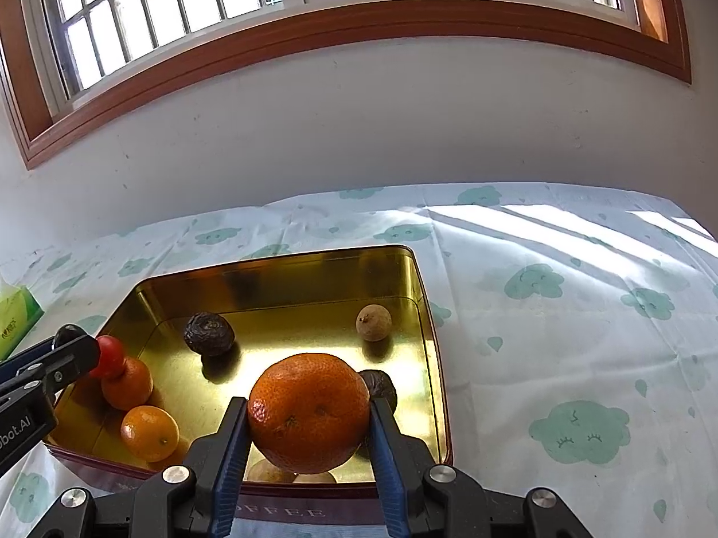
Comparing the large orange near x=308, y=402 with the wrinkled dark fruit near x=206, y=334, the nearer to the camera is the large orange.
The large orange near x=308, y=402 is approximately 3.8 centimetres in width.
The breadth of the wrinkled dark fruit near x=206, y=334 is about 3.8 centimetres.
